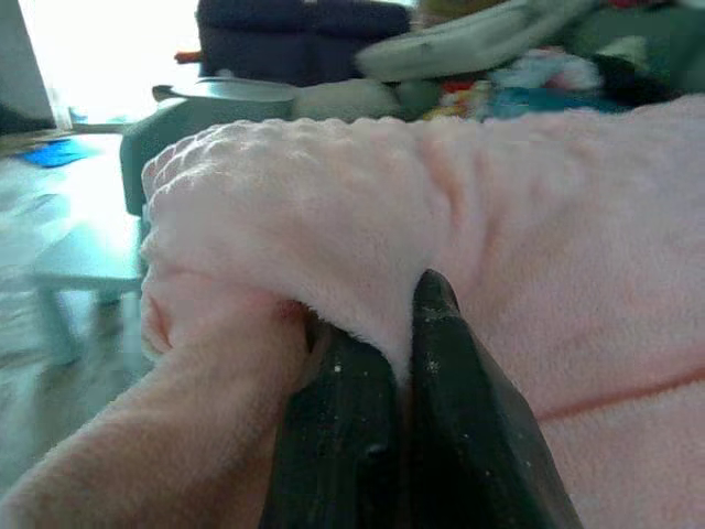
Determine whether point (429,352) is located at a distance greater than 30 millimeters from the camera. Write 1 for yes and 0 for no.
1
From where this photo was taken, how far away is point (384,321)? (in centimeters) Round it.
7 centimeters
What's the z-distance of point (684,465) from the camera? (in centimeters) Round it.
7 centimeters
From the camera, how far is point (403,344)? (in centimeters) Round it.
7 centimeters
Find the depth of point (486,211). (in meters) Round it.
0.12 meters
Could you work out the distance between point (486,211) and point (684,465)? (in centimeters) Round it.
7 centimeters
